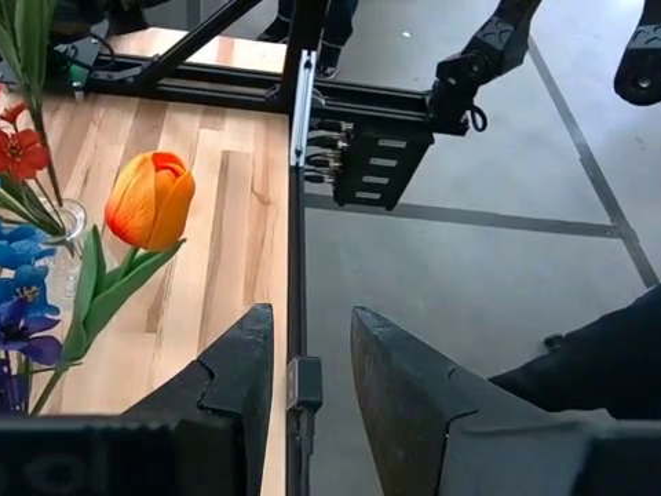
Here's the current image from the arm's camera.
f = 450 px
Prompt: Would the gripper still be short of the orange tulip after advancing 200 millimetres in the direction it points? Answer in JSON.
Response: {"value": false}

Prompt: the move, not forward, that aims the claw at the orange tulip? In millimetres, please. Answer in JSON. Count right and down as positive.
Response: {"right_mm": -60, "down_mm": -17}

